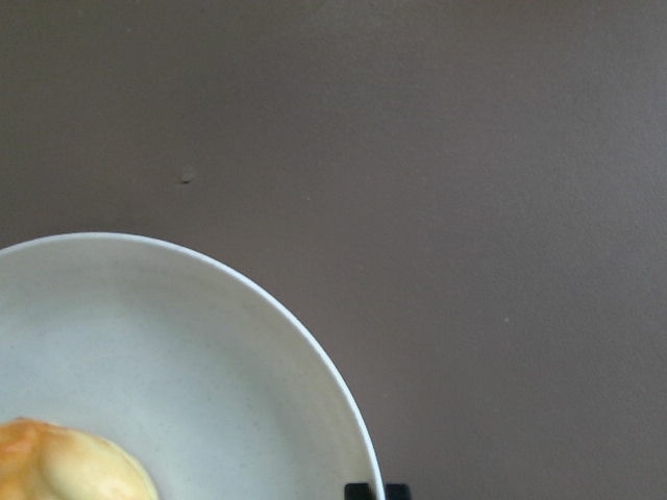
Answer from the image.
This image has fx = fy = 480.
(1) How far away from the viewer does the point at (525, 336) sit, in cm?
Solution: ~16.1 cm
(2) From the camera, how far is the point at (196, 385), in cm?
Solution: ~16.4 cm
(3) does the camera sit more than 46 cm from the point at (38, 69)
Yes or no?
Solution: no
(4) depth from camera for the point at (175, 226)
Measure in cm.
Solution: ~18.3 cm
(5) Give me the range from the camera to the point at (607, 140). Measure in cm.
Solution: ~16.3 cm
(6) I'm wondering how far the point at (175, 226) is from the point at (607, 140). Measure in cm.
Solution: ~15.6 cm
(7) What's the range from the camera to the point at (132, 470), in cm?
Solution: ~16.2 cm
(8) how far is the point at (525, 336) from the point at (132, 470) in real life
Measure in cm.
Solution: ~13.9 cm
